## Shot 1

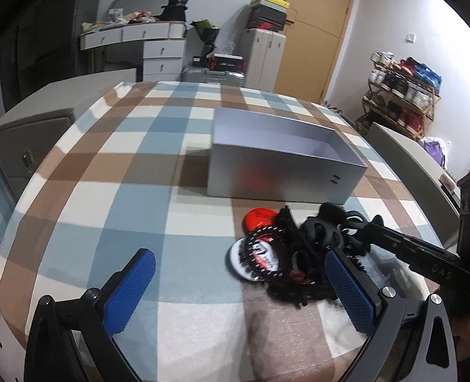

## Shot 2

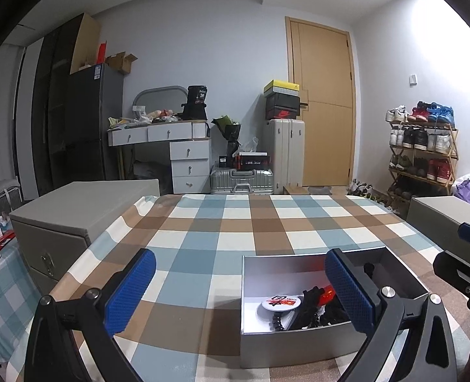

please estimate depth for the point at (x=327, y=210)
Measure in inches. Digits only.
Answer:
18.5
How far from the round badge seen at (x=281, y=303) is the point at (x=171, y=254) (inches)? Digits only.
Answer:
7.5
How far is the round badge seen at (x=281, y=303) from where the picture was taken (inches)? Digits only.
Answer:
7.1
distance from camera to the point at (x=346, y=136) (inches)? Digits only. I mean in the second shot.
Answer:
83.2
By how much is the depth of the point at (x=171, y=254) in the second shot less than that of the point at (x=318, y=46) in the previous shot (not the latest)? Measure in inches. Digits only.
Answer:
56.1
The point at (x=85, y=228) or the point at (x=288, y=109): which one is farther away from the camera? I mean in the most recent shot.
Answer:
point at (x=288, y=109)
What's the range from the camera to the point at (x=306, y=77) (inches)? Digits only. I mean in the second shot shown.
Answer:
75.0
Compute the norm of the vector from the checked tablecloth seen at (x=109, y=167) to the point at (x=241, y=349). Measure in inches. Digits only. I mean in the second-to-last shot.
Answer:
9.5
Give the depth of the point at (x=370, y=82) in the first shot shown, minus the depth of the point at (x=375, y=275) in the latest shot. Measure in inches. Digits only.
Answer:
40.8
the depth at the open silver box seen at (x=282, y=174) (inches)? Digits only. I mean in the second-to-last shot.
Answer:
7.7
